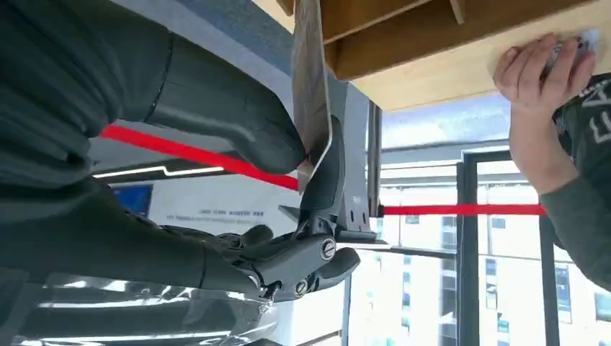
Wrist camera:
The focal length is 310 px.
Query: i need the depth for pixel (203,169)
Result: Pixel (203,169) is at a depth of 424 cm.
